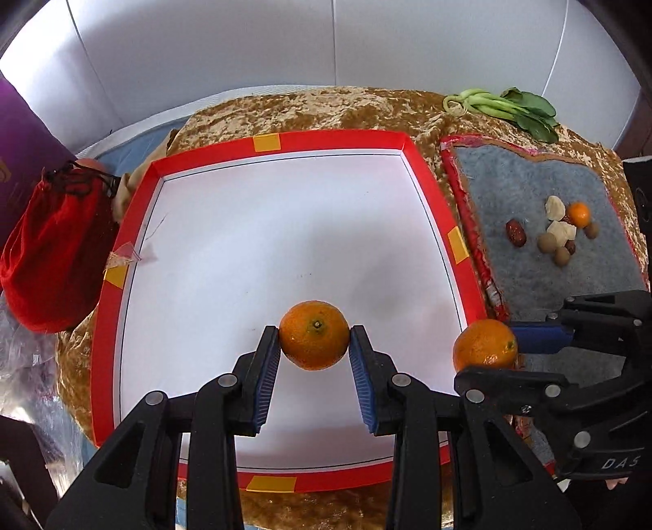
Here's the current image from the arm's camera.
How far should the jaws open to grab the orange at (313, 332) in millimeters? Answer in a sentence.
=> To grasp the orange at (313, 332), the gripper must open about 32 mm.
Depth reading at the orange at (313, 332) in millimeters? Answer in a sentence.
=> Relative to the camera, the orange at (313, 332) sits at a depth of 107 mm.
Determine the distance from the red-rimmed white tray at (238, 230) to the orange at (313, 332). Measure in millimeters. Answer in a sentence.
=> From the red-rimmed white tray at (238, 230) to the orange at (313, 332) it is 116 mm.
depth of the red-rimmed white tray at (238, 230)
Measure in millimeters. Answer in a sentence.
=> In this image, the depth of the red-rimmed white tray at (238, 230) is roughly 190 mm.
